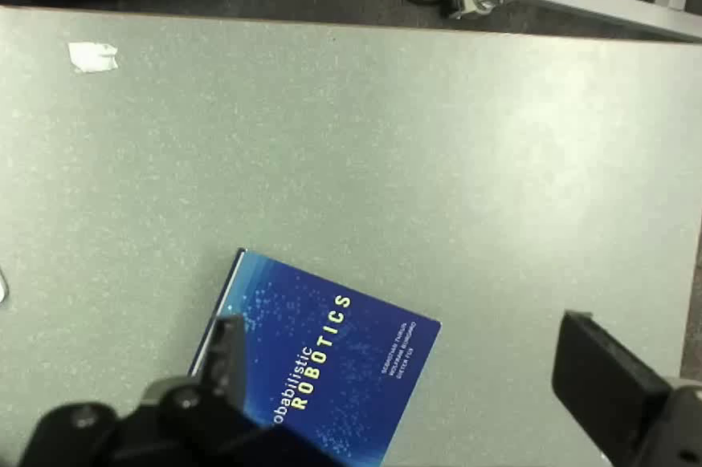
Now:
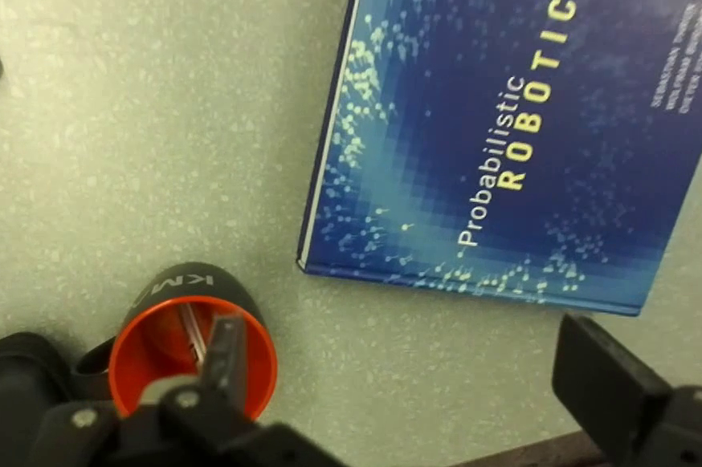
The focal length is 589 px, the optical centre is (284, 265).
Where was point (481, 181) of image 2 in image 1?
[282, 401]
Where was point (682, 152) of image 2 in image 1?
[397, 399]
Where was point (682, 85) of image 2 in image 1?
[398, 363]
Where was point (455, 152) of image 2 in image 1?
[268, 384]
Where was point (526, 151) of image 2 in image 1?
[309, 388]
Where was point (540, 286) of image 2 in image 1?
hidden
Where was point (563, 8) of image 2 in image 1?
[336, 316]
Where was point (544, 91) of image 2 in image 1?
[322, 357]
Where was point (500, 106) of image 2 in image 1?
[297, 362]
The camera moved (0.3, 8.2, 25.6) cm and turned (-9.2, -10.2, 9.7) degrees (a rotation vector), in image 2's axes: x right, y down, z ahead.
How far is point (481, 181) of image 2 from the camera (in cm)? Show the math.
Match in image 1: (282, 401)
Lens distortion: small
With the camera's turn undone = (282, 401) rotated by (9.2, 10.2, -9.7) degrees = (401, 295)
Disparity in y = 295 − 181 = 114 px
Pixels from centre = 295 − 265 = 30 px
Depth = (focal length × move down − pixels from centre × move ahead) / disparity = (589 × 8.2 − 30 × 25.6) / 114 = (4829.8 − 768) / 114 = 4061.8 / 114 = 35.6 cm
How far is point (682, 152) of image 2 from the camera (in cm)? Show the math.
Match in image 1: (397, 399)
Lens distortion: small
With the camera's turn undone = (397, 399) rotated by (9.2, 10.2, -9.7) degrees = (521, 276)
Disparity in x = 521 − 682 = -161 px
Pixels from centre = 521 − 284 = 237 px
Depth = (focal length × move right − pixels from centre × move ahead) / disparity = (589 × 0.3 − 237 × 25.6) / (-161) = (176.7 − 6067.2) / (-161) = -5890.5 / (-161) = 36.6 cm
